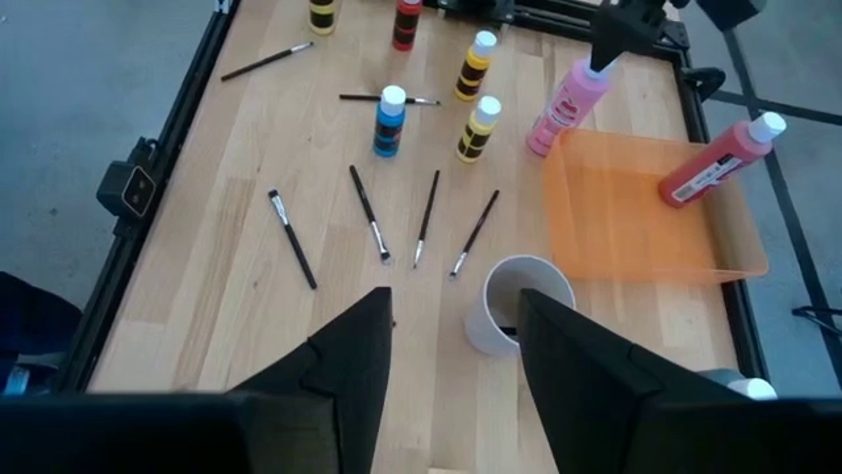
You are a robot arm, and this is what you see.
(1) Tell me the width of the red bottle seen at (x=717, y=158) in the real world.
Solution: 4.6 cm.
(2) Tell me the distance between the camera and the red bottle seen at (x=717, y=158).
Solution: 51.9 cm.
